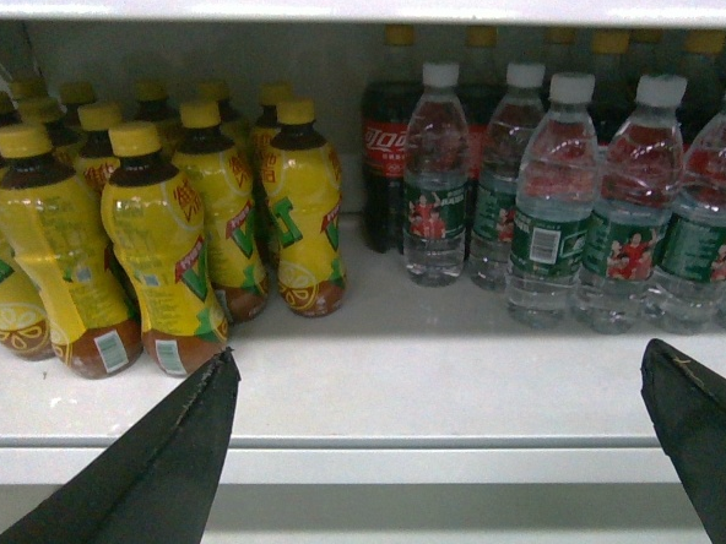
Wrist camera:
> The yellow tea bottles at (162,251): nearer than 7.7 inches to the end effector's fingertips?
No.
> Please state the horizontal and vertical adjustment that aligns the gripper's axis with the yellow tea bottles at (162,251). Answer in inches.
6.6 inches left; 3.8 inches down.
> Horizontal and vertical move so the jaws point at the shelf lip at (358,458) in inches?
1.3 inches left; 9.3 inches down.
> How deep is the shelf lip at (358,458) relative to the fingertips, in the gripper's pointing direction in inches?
Around 6.2 inches.
